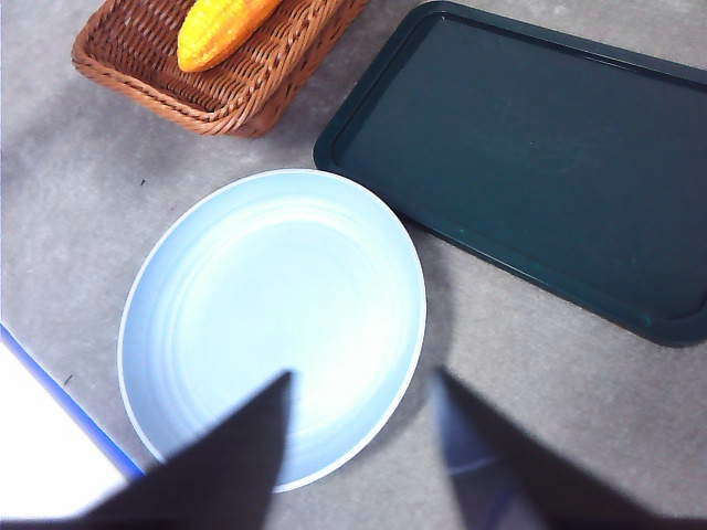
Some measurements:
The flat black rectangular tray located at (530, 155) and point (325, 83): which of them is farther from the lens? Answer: point (325, 83)
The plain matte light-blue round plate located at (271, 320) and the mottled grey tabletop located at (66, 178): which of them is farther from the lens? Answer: mottled grey tabletop
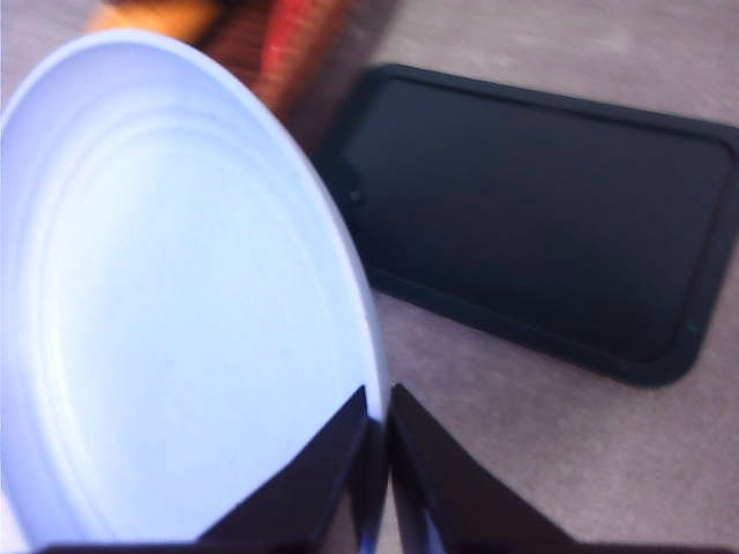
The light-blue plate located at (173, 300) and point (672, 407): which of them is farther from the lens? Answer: point (672, 407)
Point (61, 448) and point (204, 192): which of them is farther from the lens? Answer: point (61, 448)
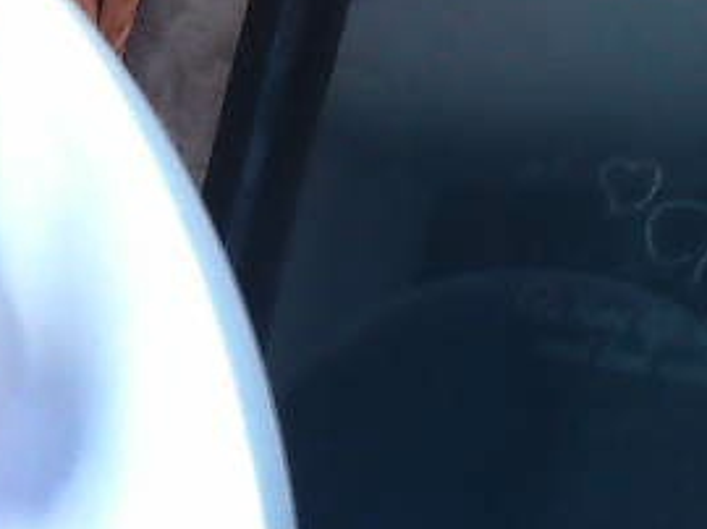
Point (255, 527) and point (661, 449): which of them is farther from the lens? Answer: point (661, 449)
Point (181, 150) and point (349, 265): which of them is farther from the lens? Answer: point (181, 150)
